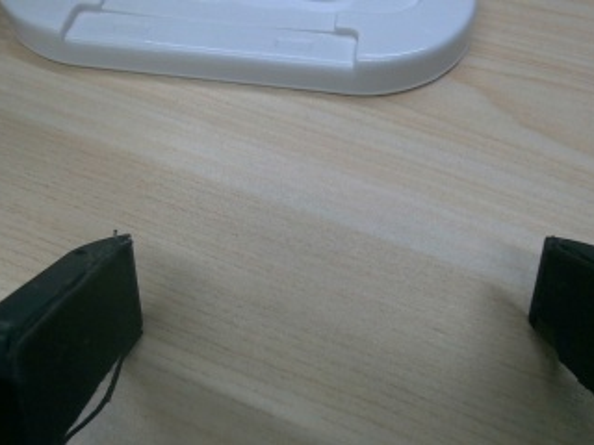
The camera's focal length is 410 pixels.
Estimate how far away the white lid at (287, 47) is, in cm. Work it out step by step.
True size ~ 14.6 cm
Edges: (30, 47), (466, 47)
Size in pixels = 466 - 30 = 436 px
Distance from the camera = focal length * true size / size in pixels = 410 * 14.6 / 436 = 13.7 cm
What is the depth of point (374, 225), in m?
0.11
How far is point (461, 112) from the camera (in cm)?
12.7
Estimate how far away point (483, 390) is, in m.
0.09
